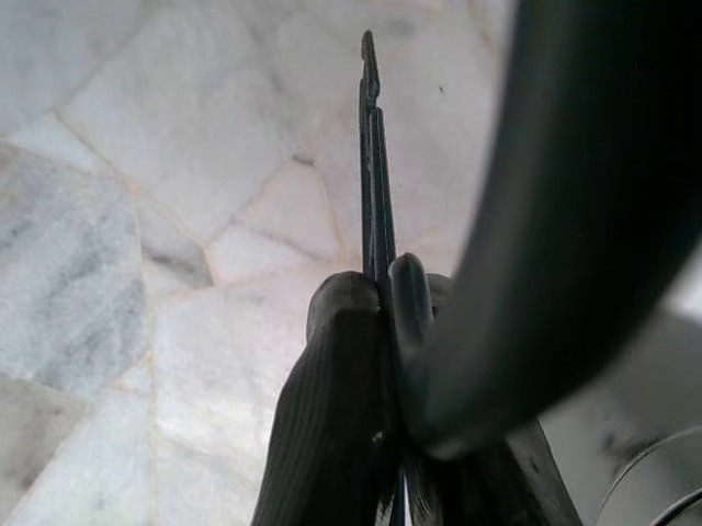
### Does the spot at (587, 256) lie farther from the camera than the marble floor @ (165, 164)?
no

